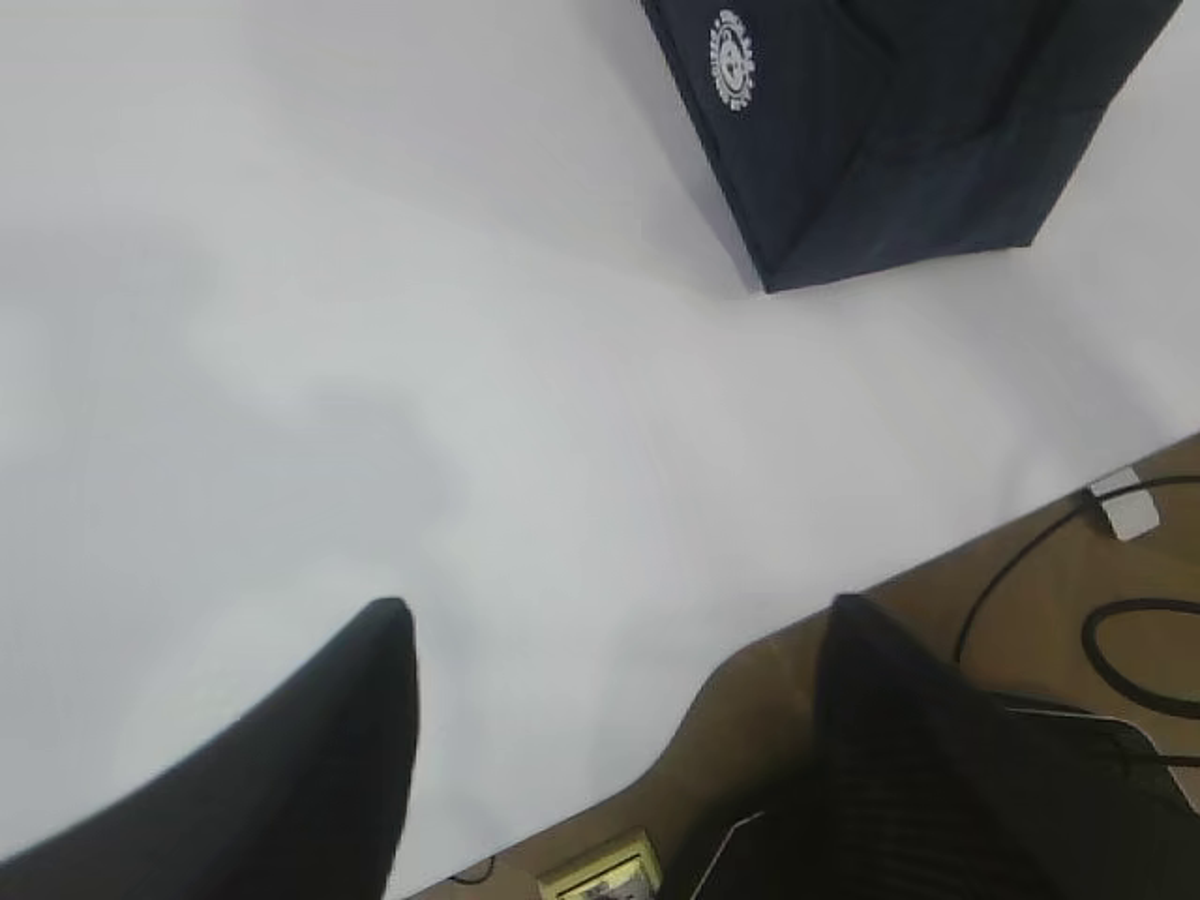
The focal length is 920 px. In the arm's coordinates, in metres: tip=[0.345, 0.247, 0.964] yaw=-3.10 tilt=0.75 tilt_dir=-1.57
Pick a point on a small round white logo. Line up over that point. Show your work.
Small round white logo: at (732, 55)
Where the gripper would land: (588, 744)
Error right in the picture ≈ 0.050 m
Error up in the picture ≈ 0.242 m
Picture right, in the arm's axes = (cos(yaw), sin(yaw)) = (cos(-3.10), sin(-3.10)) = (-0.999, -0.042)
Picture up, in the arm's axes = (-sin(yaw), cos(yaw)) = (0.042, -0.999)
Move = error right × picture right + error up × picture up = 0.050 × (-0.999, -0.042) + 0.242 × (0.042, -0.999) = (-0.040, -0.244) m
Target = tip + move = (0.345, 0.247) + (-0.040, -0.244) = (0.305, 0.003) m
Distance to move = √((-0.040)² + (-0.244)²) = 0.247 m
Lined up before the move (within 0.02 m)? 0.247 ≥ 0.02, so no
